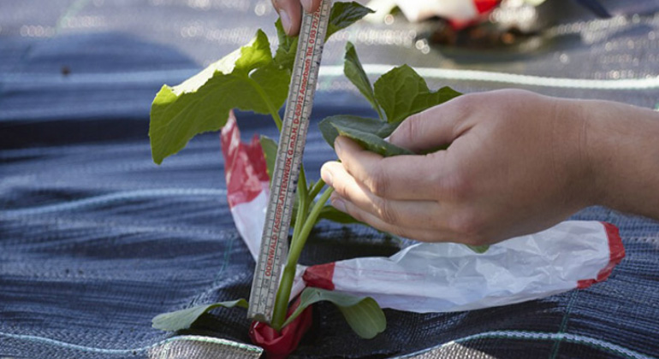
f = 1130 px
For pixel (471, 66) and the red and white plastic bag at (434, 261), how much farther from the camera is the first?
0.349 m
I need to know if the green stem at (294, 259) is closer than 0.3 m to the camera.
no
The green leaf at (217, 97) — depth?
0.716 m
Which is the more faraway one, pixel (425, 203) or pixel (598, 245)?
pixel (598, 245)
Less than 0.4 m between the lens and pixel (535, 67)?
no
